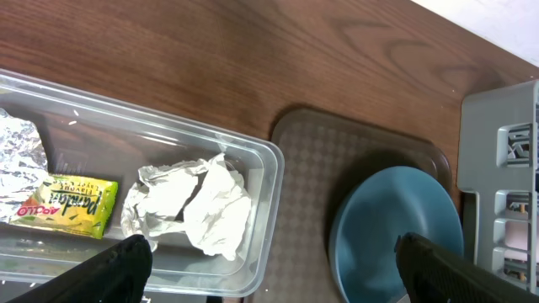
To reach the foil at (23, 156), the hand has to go left.
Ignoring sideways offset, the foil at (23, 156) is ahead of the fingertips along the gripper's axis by 0.15 meters.
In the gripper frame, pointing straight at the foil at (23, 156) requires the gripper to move down.
